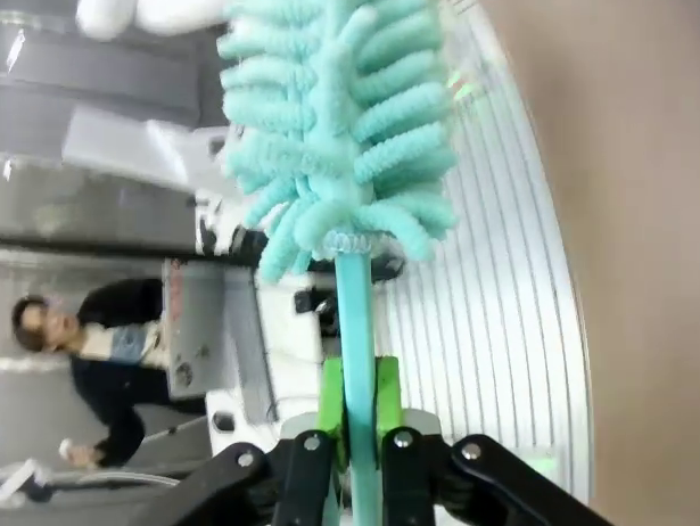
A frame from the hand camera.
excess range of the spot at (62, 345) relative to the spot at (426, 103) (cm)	115.7
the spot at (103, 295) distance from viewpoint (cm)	147.1
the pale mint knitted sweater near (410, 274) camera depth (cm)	Not in frame.
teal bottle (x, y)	No teal bottle in view.
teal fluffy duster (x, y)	(330, 114)
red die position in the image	No red die in this image.
